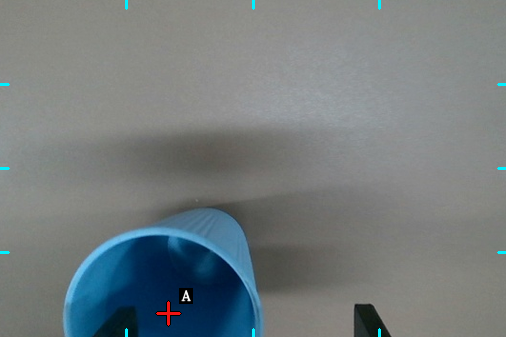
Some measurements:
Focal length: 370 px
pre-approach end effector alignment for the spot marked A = 4.9 cm to the left; 2.7 cm down
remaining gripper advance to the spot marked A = 5.2 cm
